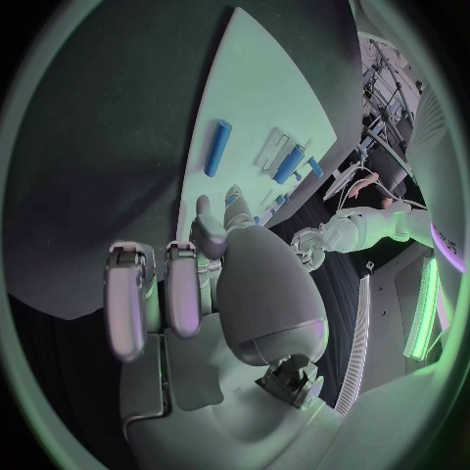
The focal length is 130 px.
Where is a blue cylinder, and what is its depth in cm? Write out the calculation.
Location: (222, 131)
Edges: (208, 176), (226, 122)
Apparent span = sqrt((226 - 208)**2 + (176 - 122)**2) = 57 px
Real span ~ 5.0 cm
Distance from the camera = focal length * real span / apparent span = 130 * 5.0 / 57 = 11.4 cm
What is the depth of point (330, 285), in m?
1.306
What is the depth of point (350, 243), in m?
0.305
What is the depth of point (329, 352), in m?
0.968
